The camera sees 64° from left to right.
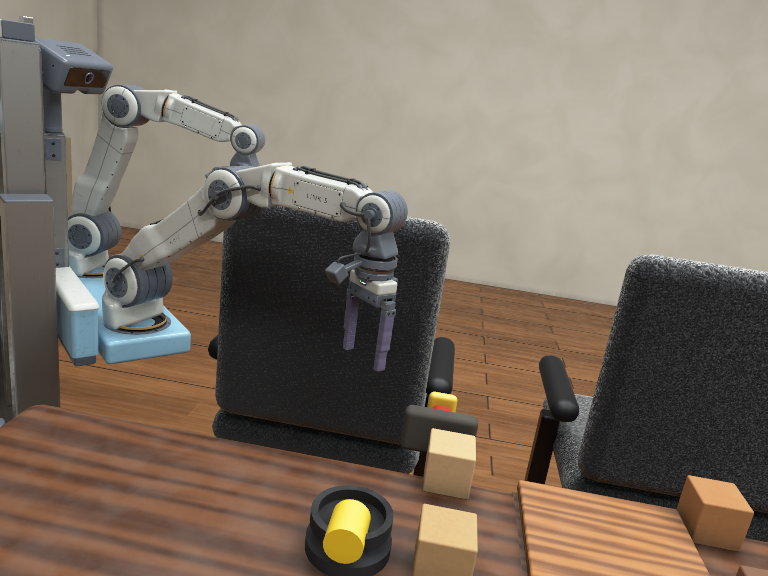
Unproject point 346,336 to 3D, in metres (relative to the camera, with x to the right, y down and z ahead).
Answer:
(-0.065, 0.084, 1.071)

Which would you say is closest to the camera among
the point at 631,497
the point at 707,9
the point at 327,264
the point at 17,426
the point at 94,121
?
the point at 17,426

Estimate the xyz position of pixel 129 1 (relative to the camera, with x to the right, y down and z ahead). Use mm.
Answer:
(-1828, -2058, 4429)

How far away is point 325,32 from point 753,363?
3.80 m

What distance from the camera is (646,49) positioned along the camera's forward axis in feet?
13.38

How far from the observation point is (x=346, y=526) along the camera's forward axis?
718 millimetres

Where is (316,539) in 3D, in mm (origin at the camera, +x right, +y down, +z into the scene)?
(-83, 311, 762)

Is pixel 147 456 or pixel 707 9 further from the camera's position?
pixel 707 9

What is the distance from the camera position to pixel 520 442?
255.7 centimetres

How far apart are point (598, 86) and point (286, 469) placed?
3.98 metres

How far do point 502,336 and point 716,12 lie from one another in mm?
2522

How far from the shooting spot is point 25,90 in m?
1.10

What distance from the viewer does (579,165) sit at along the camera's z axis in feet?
14.26

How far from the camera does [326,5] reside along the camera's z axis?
4.26m

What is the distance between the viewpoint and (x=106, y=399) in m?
2.46

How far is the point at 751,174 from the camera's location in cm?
421.5

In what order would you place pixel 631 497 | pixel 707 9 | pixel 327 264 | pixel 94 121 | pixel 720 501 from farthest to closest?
1. pixel 94 121
2. pixel 707 9
3. pixel 631 497
4. pixel 327 264
5. pixel 720 501

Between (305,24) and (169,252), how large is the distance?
142.37 inches

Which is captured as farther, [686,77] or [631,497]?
[686,77]

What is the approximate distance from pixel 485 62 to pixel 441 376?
328.5 centimetres

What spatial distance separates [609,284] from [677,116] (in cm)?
124.1

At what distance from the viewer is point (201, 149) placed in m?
4.67

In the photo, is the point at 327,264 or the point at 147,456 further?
the point at 327,264
